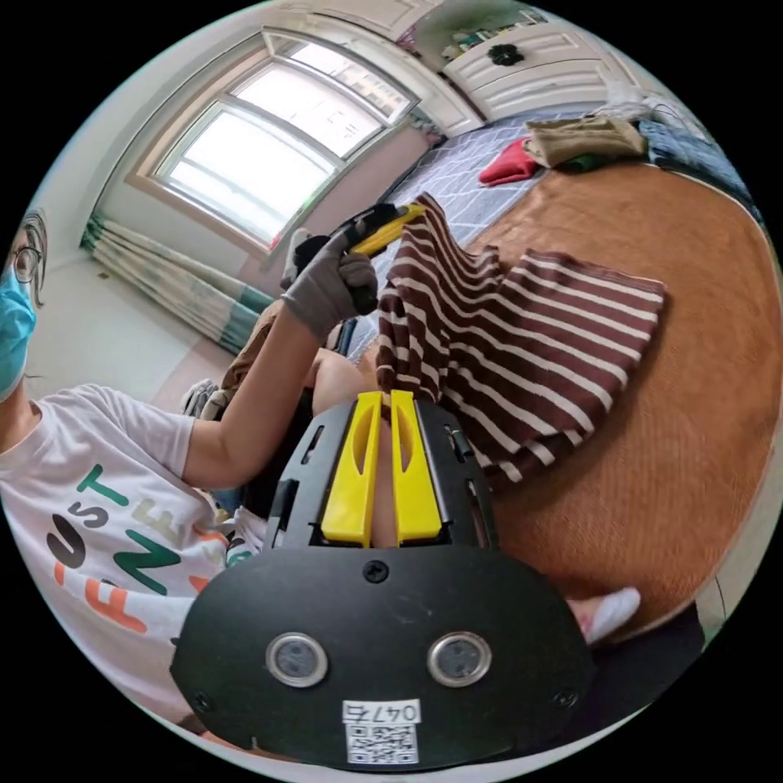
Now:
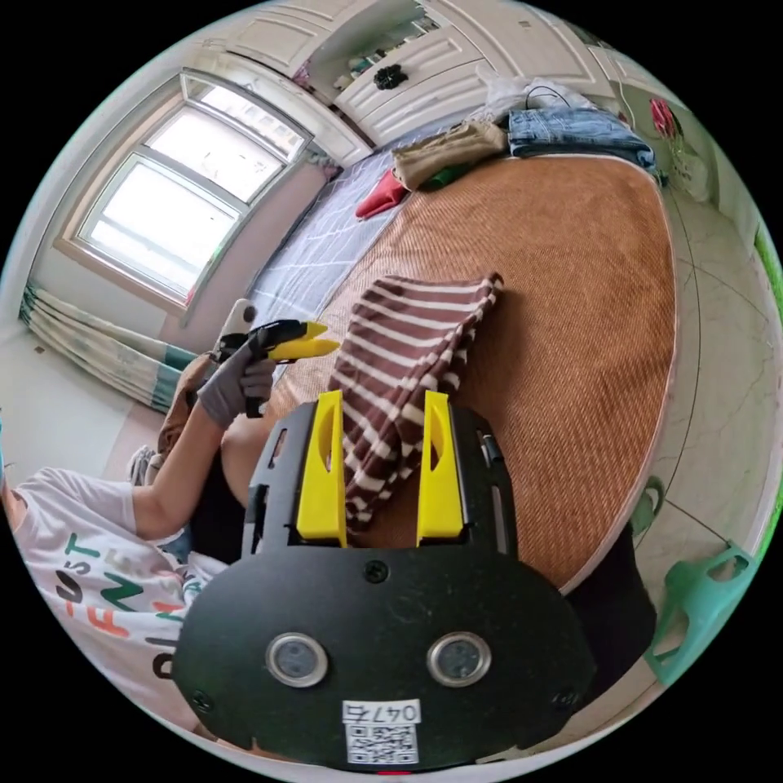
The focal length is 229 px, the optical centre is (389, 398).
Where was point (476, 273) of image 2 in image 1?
[646, 272]
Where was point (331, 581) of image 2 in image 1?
on the gripper
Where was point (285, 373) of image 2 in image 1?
hidden
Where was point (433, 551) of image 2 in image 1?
on the gripper
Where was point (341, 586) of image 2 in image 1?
on the gripper
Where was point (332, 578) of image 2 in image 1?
on the gripper
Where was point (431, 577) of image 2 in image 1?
on the gripper
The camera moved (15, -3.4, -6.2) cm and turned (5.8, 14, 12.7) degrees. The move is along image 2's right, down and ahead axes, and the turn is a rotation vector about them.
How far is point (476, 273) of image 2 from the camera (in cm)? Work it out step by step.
In image 1: (646, 272)
Lens distortion: too large to triangulate
Estimated depth: about 37.7 cm
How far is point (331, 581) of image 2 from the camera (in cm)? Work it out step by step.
In image 1: it moves with the camera, so can't triangulate
Estimated depth: about 4.3 cm
